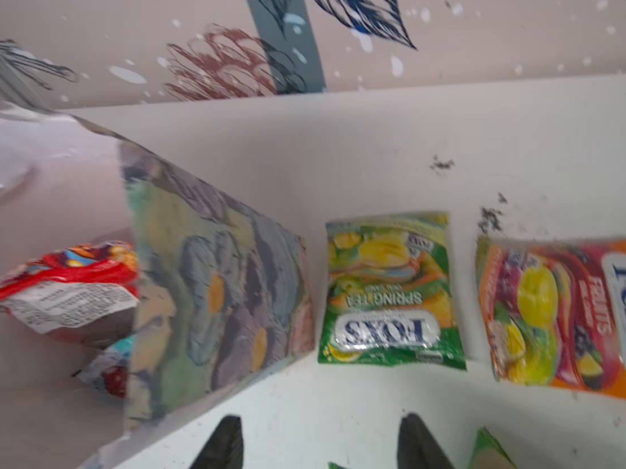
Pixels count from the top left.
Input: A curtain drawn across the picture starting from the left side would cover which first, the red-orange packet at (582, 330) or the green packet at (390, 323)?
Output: the green packet
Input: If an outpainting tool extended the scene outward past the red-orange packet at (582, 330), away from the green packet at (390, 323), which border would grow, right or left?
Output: right
